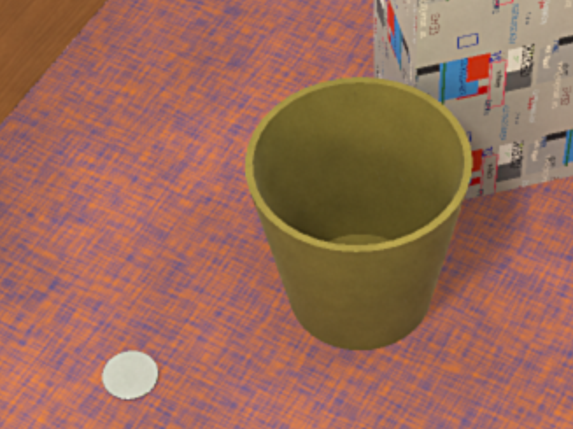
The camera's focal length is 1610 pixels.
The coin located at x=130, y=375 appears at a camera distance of 676 mm.
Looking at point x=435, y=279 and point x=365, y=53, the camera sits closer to point x=435, y=279.
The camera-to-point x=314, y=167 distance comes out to 681 mm.
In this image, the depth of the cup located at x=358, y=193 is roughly 698 mm.
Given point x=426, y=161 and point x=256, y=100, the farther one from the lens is point x=256, y=100.
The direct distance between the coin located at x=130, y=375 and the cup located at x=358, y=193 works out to 126 mm.
